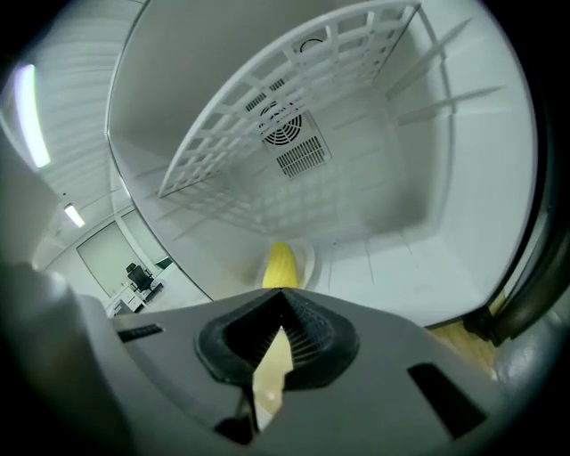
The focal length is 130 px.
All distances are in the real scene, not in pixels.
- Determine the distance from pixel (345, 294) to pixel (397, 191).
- 194 millimeters
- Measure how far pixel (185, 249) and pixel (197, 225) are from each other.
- 49 millimeters
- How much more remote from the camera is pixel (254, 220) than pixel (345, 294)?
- 181 millimeters
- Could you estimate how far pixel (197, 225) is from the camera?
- 220 millimeters
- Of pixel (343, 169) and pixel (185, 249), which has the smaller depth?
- pixel (185, 249)
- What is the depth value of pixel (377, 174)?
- 200 millimeters
